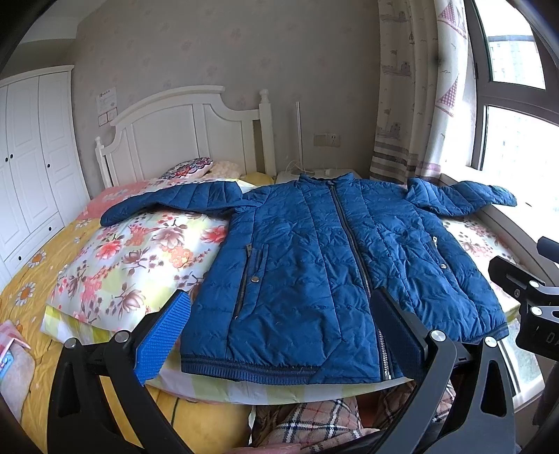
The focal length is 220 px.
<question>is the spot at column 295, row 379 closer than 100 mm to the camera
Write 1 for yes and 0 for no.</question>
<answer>0</answer>
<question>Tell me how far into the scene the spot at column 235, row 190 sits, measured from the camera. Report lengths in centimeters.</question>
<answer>about 58.2 cm</answer>
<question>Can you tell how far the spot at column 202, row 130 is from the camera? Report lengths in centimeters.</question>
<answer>about 124.7 cm</answer>
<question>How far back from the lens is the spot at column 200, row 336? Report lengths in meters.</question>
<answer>about 0.228 m</answer>
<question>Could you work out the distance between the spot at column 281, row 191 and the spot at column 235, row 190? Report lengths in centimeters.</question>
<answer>about 14.1 cm</answer>
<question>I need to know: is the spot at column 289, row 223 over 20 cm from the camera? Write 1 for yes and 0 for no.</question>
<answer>1</answer>
